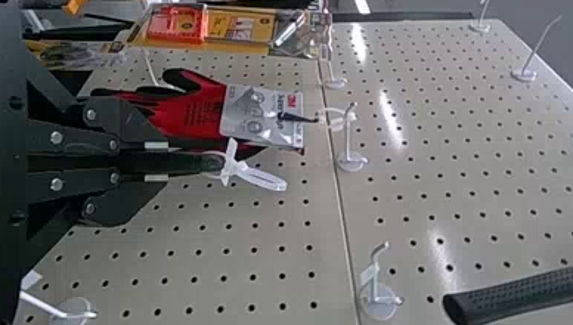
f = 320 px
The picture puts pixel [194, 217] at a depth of 14.4 inches.
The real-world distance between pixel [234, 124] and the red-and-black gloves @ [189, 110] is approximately 2.0 inches.
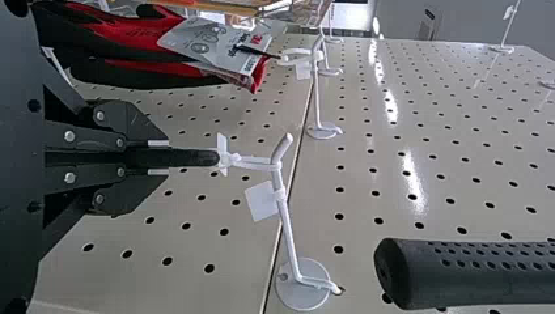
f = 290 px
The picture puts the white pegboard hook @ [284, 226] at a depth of 5.7 inches.
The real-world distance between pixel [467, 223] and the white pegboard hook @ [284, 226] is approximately 5.9 inches.
